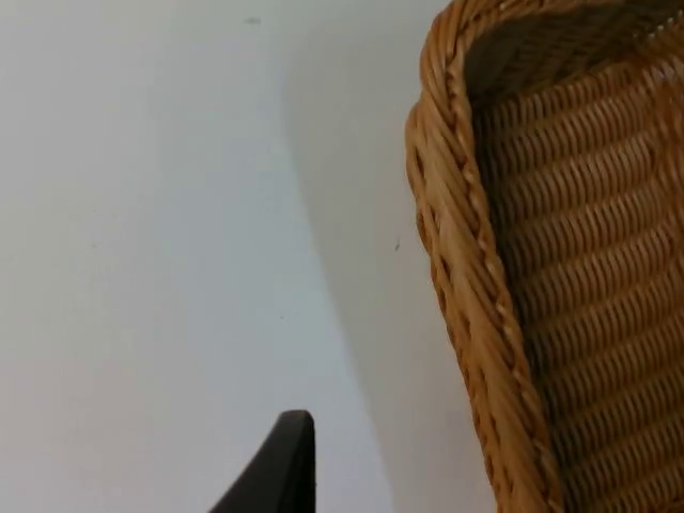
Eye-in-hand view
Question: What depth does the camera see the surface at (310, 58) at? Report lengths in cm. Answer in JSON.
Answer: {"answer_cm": 27.8}

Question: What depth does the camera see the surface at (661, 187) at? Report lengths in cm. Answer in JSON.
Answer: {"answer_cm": 31.1}

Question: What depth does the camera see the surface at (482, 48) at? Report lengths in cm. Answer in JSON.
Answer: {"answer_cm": 23.9}

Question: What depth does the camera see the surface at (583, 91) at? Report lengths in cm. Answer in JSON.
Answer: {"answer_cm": 30.3}

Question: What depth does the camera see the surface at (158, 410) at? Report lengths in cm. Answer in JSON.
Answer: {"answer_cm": 24.3}

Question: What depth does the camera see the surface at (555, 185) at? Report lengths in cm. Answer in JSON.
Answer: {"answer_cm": 29.7}

